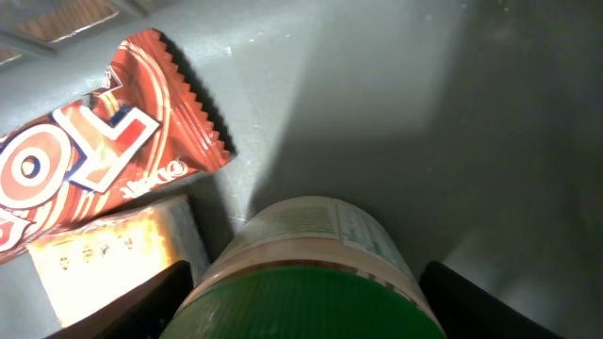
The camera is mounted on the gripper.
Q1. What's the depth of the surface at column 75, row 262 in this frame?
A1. approx. 0.099 metres

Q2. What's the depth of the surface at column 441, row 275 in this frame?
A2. approx. 0.083 metres

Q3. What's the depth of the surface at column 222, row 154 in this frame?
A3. approx. 0.112 metres

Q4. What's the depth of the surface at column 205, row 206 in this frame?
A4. approx. 0.120 metres

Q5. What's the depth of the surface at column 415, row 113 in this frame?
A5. approx. 0.110 metres

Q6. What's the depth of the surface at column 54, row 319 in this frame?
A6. approx. 0.134 metres

